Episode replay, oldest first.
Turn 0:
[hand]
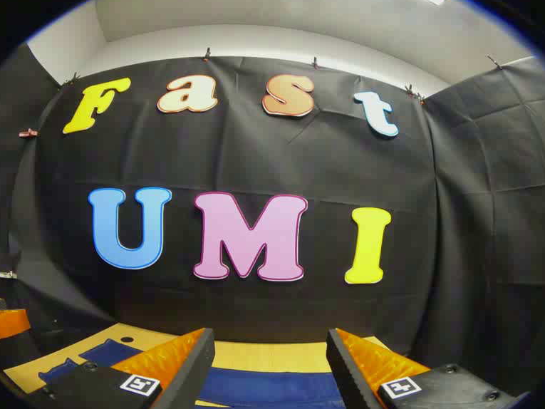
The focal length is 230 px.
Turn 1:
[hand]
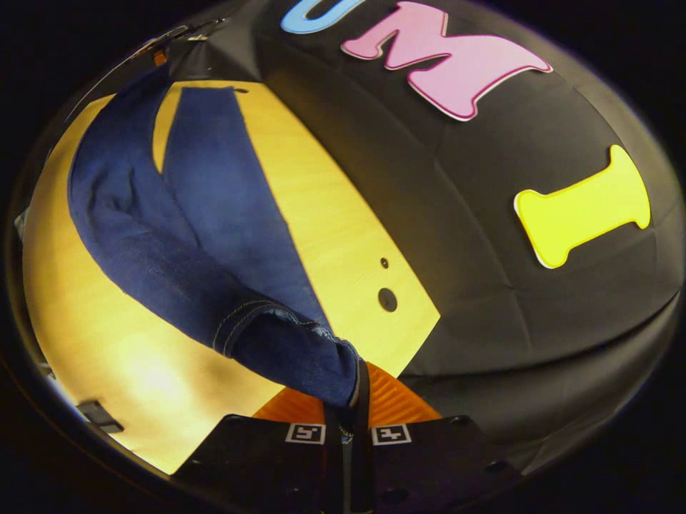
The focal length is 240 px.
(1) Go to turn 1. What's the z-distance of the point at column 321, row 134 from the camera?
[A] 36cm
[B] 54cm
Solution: B
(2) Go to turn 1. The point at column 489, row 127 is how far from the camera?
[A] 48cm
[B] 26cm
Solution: B
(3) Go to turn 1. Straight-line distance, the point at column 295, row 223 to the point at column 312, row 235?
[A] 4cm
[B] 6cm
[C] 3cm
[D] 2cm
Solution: A
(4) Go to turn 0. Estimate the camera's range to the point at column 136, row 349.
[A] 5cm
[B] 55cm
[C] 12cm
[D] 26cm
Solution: B
